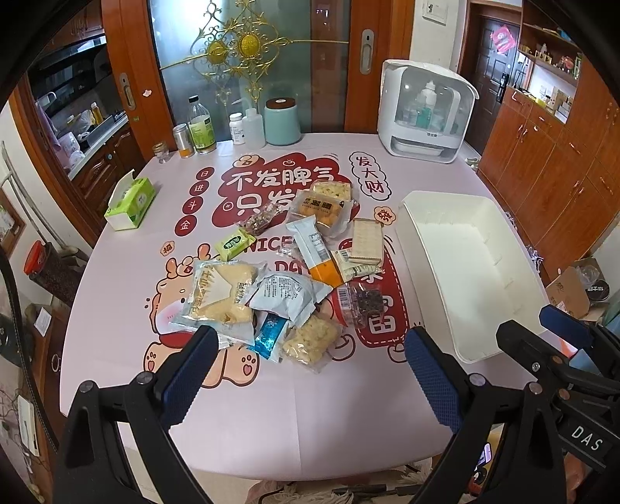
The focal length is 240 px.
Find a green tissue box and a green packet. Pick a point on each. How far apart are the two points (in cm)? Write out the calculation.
Green tissue box: pixel (132, 196), depth: about 44.9 cm
Green packet: pixel (229, 247), depth: about 41.6 cm
Difference across the image: about 31.5 cm
Depth difference = 44.9 - 41.6 = 3.3 cm
Total distance = sqrt(difference across the image^2 + depth difference^2) = sqrt(31.5^2 + 3.3^2) = 31.7 cm
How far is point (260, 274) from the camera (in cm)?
39.5
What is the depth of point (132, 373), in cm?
29.0
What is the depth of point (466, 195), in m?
0.400
